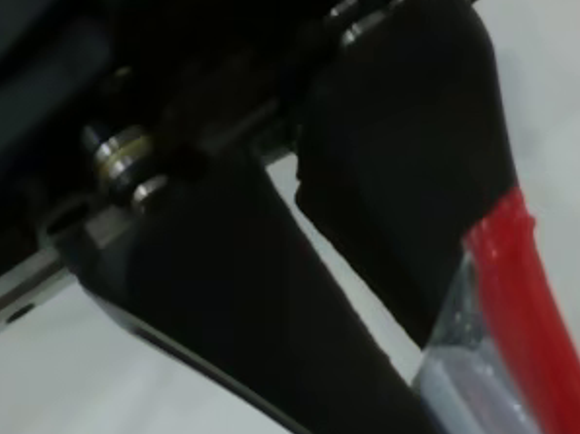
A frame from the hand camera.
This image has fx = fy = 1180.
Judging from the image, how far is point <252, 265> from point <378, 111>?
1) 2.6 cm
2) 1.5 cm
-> 1
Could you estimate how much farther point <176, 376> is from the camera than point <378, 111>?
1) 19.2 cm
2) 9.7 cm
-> 1
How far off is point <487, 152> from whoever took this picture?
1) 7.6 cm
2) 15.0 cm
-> 2
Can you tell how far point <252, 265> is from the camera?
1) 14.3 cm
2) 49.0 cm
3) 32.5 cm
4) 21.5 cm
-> 1
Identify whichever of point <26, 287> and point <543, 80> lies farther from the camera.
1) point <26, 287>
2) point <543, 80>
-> 2
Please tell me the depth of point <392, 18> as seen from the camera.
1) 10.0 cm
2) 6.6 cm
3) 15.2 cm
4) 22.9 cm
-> 3
